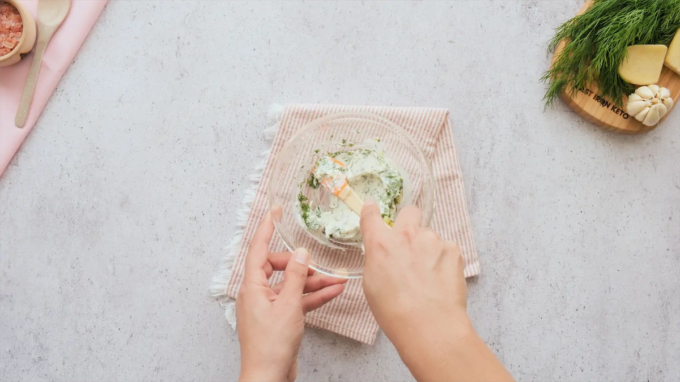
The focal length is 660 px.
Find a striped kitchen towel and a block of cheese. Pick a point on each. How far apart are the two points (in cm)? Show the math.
Striped kitchen towel: pixel (353, 298), depth ≈ 74.5 cm
Block of cheese: pixel (642, 64), depth ≈ 73.9 cm
Gap in the image plane ≈ 42.0 cm
Depth gap = 74.5 - 73.9 = 0.6 cm
Straight-line distance = sqrt(gap in the image plane^2 + depth gap^2) = sqrt(42.0^2 + 0.6^2) = 42.0 cm
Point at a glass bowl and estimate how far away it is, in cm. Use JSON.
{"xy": [334, 142], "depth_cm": 72.6}
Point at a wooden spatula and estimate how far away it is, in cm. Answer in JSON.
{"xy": [343, 189], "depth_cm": 65.8}
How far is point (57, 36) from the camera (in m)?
0.77
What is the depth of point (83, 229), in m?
0.78
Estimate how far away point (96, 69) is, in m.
0.79
